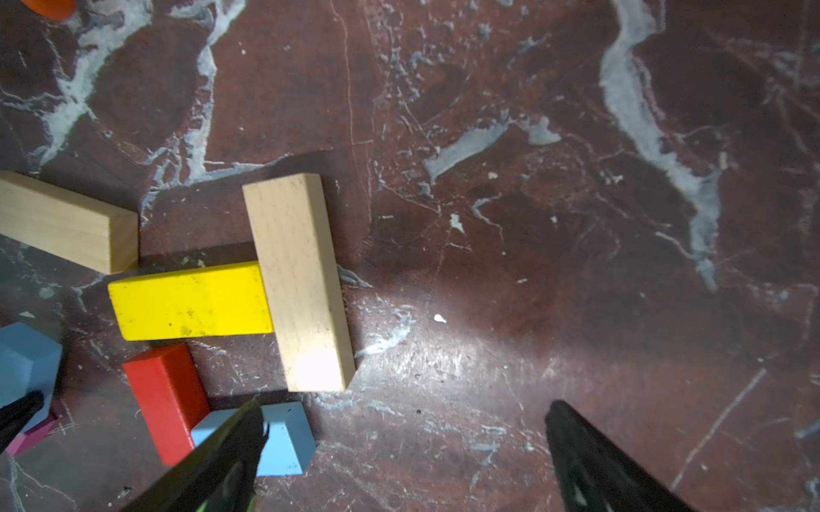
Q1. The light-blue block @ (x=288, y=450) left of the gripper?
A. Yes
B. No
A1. A

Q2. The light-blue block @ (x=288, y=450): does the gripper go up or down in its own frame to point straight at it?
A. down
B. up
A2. A

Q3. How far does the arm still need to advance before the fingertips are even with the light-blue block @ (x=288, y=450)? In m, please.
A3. 0.023 meters.

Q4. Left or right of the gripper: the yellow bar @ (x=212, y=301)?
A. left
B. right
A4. A

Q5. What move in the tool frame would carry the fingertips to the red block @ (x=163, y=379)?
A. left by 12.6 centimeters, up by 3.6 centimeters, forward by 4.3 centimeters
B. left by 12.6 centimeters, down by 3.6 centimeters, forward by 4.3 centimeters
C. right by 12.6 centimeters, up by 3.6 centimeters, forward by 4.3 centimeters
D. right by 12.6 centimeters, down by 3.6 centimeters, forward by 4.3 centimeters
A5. B

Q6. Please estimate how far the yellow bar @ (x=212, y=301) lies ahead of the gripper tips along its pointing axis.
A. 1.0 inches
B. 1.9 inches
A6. B

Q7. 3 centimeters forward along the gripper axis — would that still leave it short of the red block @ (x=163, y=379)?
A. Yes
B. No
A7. A

